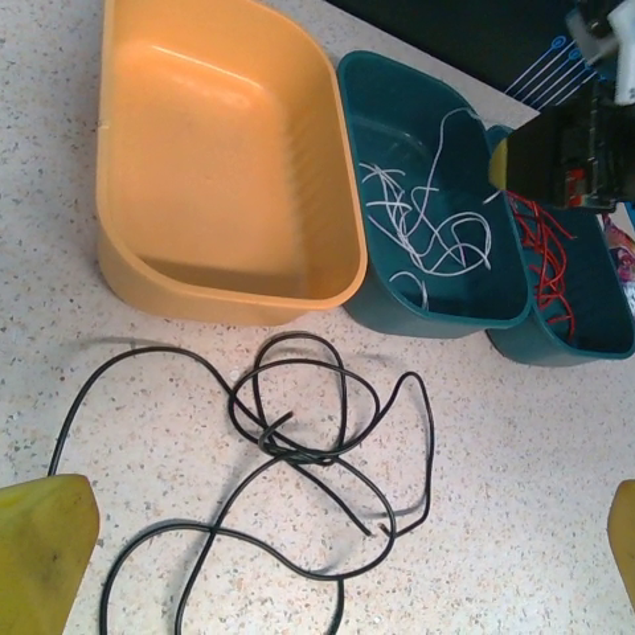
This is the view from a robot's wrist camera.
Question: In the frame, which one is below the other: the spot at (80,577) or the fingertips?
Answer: the spot at (80,577)

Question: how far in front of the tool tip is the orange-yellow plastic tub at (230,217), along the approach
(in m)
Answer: 0.289 m

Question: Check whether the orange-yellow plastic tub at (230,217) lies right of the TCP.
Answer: no

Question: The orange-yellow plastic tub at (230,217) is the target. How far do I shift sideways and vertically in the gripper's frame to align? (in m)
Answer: left 0.087 m / down 0.031 m

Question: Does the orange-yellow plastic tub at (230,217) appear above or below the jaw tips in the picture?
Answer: above

